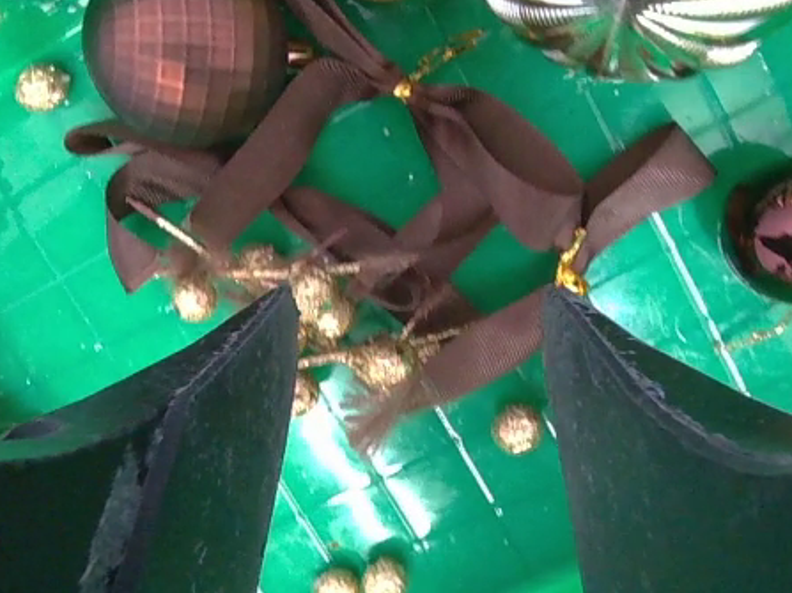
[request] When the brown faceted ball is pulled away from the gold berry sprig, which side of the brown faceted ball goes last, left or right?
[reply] right
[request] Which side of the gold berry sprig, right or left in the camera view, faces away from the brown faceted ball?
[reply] right
